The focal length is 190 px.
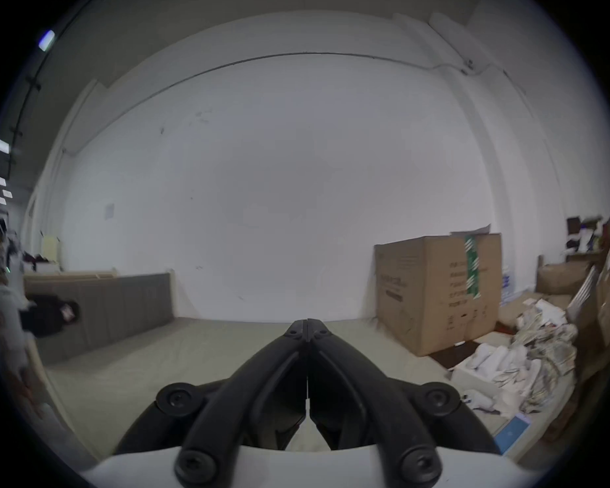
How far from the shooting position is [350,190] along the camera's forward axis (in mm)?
1262

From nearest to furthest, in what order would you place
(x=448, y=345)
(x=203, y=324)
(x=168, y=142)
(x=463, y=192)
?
1. (x=448, y=345)
2. (x=203, y=324)
3. (x=463, y=192)
4. (x=168, y=142)

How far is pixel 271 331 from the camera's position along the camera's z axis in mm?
1027

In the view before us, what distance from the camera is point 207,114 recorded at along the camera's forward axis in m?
1.368

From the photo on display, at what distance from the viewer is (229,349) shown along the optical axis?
29.82 inches

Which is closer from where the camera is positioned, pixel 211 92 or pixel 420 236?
pixel 420 236

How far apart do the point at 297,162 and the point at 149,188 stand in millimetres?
1433

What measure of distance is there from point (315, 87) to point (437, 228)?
1627 millimetres

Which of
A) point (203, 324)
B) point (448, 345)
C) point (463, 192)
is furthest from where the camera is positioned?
point (463, 192)

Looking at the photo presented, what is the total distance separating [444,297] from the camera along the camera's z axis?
603 millimetres

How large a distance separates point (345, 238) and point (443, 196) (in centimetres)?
92.2

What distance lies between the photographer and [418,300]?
0.666 m

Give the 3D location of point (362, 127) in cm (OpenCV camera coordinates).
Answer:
(46.4, -95.4, 129.0)

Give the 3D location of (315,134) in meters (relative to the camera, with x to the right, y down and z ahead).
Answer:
(0.082, -0.860, 1.302)

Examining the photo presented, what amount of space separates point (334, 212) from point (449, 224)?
97.1cm

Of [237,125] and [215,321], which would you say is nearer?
[215,321]

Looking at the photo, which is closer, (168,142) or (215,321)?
(215,321)

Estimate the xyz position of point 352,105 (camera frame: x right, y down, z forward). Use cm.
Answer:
(41.6, -121.1, 130.9)

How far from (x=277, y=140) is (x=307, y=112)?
0.385 m

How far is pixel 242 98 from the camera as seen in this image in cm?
136.4

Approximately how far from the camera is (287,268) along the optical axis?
1.240 metres

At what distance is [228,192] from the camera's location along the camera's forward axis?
4.242 ft

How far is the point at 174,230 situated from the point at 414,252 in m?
1.635
